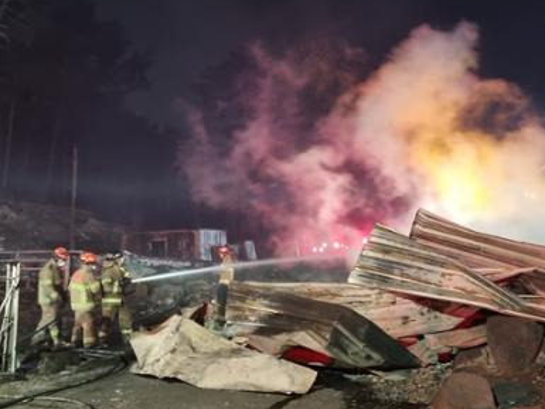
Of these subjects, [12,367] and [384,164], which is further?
[384,164]

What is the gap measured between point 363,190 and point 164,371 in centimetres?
1481

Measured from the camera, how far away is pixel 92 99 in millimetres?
53153

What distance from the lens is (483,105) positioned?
15509mm

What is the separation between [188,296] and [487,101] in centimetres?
1050

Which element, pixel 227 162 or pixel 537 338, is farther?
pixel 227 162

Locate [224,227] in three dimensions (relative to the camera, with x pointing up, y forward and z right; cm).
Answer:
(-175, 4696, -371)

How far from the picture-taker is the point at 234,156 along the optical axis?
38.1m

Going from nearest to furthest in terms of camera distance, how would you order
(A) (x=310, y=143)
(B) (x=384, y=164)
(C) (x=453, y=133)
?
(C) (x=453, y=133) < (B) (x=384, y=164) < (A) (x=310, y=143)

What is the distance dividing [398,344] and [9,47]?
41.5 meters

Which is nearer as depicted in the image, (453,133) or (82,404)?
(82,404)

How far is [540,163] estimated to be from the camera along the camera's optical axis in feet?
44.1

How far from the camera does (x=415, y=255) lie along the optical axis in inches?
285

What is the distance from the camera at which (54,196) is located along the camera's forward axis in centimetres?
5202

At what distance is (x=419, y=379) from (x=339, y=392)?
1092 millimetres

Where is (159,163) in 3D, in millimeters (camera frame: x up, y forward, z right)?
(4297, 62559, -11657)

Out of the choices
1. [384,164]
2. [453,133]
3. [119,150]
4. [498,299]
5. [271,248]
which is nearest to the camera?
[498,299]

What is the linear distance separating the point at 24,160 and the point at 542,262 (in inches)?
1983

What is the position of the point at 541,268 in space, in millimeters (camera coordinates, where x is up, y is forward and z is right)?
(-784, 7093, 3306)

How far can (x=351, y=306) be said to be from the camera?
8657mm

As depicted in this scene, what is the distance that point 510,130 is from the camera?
14.8 m

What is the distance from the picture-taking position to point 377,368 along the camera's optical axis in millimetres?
8141

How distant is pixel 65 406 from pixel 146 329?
86.7 inches
